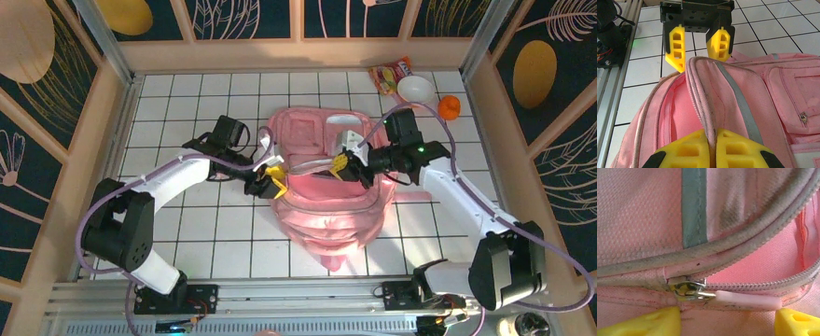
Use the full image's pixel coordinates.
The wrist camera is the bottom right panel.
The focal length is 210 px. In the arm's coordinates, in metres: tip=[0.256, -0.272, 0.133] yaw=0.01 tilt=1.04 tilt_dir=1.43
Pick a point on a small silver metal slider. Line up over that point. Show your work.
Small silver metal slider: at (686, 289)
Spot straight below the gripper: (727, 318)
Offset right in the image: about -0.021 m
Offset up in the image: about 0.006 m
Image right, in the arm's axes = (cos(yaw), sin(yaw)) = (cos(0.01), sin(0.01)) = (1.000, 0.010)
Image up, in the arm's axes = (-sin(yaw), cos(yaw)) = (-0.010, 1.000)
Move = offset right * image right + offset up * image up = -0.021 * (1.000, 0.010) + 0.006 * (-0.010, 1.000) = (-0.021, 0.006) m
New position = tip + move = (0.256, -0.272) + (-0.021, 0.006) = (0.235, -0.266) m
Distance to move = sqrt((-0.021)^2 + 0.006^2) = 0.022 m
Already lined up (within 0.02 m)? 0.022 >= 0.02, so no
